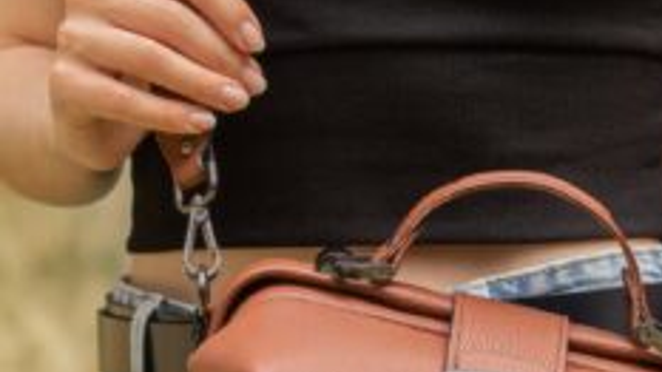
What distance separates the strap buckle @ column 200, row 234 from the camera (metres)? The depth of the strap buckle @ column 200, row 234 is 1.52 metres.
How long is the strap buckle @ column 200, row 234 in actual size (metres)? Taking its longest dimension, the strap buckle @ column 200, row 234 measures about 0.08 metres.
